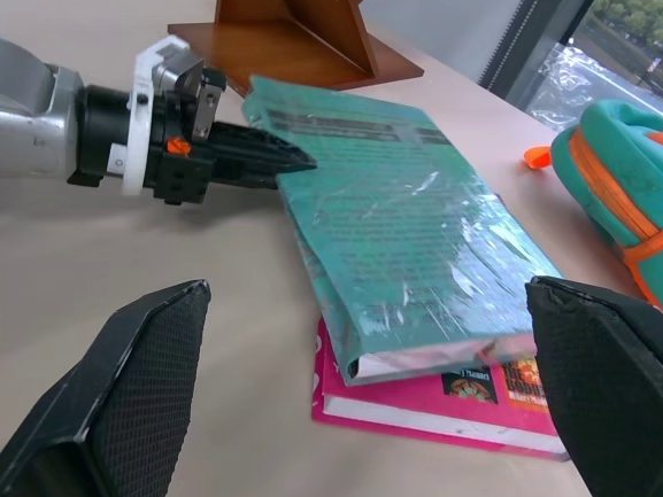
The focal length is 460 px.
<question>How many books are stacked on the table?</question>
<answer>There are two books in the stack.</answer>
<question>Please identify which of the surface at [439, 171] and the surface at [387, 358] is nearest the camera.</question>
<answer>The surface at [387, 358]</answer>
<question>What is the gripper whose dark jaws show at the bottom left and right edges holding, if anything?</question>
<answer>Nothing; its jaws are open</answer>
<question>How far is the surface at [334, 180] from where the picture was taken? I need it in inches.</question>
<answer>Roughly 12.0 in</answer>
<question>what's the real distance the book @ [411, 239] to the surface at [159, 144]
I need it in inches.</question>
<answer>Roughly 6.1 in</answer>
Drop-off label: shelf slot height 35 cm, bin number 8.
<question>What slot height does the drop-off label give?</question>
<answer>The label gives a slot height of 35 cm.</answer>
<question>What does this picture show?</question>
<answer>A robot arm reaches from the left towards a teal book in a shiny clear cover, which rests on a pink book on a pale table, with a brown wooden object and a teal and orange item nearby.</answer>
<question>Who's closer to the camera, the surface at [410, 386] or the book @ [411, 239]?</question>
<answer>The surface at [410, 386]</answer>
